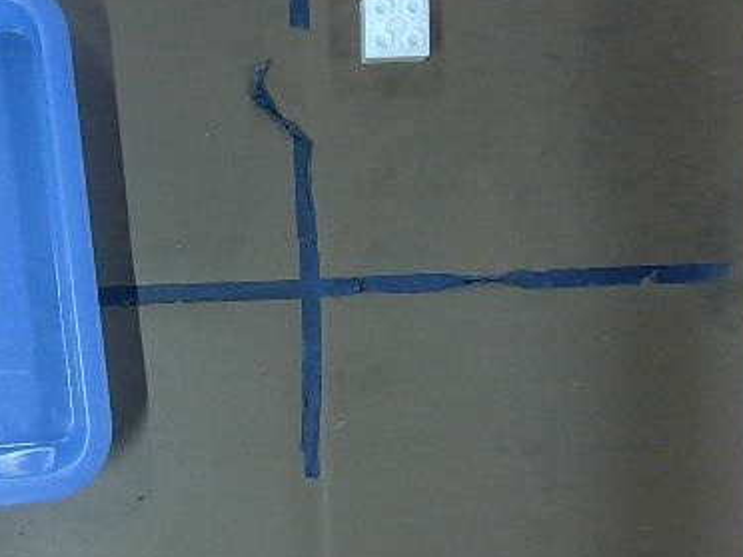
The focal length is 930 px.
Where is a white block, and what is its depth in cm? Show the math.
Location: (394, 14)
Edges: (363, 28), (429, 25)
Span in the image = √((429 - 363)² + (28 - 25)²) = 66 px
Physical span ≈ 3.2 cm
Distance = focal length × physical span / span in the image = 930 × 3.2 / 66 = 45.1 cm
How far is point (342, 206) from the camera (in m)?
0.48
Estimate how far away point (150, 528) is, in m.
0.50
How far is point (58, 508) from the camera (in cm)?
49.7
